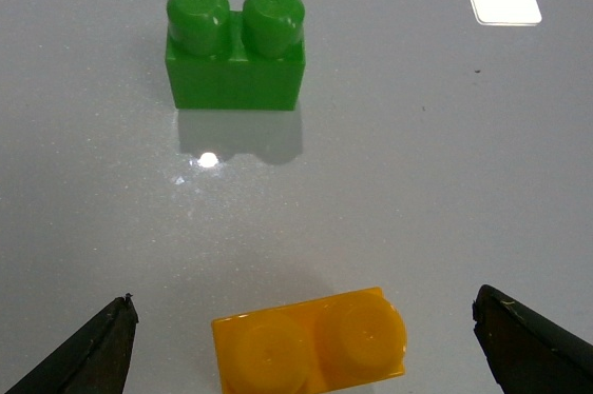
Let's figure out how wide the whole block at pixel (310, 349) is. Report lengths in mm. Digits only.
30
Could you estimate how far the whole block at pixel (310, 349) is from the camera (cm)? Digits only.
13.3
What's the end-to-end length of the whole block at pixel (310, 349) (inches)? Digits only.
2.4
